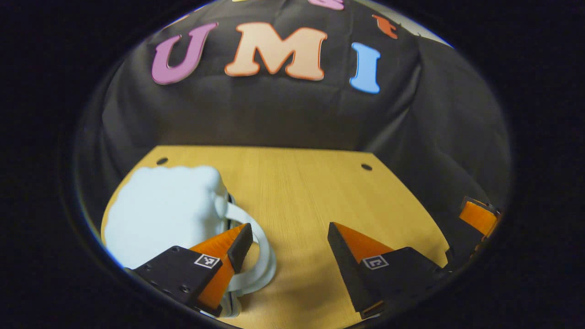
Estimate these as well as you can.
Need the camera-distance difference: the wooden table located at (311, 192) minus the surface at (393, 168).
-24.9cm

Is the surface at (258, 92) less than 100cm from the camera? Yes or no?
yes

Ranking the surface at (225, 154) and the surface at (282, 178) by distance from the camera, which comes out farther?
the surface at (225, 154)

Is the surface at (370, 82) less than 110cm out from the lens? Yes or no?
yes

